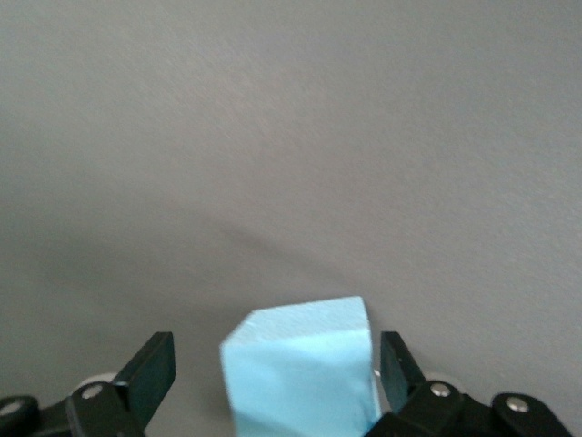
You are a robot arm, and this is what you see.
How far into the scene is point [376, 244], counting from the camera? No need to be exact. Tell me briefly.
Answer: Roughly 0.20 m from the viewpoint.
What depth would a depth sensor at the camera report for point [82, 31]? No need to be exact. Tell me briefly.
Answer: Depth: 0.22 m.
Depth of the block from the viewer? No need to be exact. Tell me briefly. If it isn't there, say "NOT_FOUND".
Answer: 0.15 m or so.
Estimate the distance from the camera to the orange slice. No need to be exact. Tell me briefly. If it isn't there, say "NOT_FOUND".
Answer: NOT_FOUND
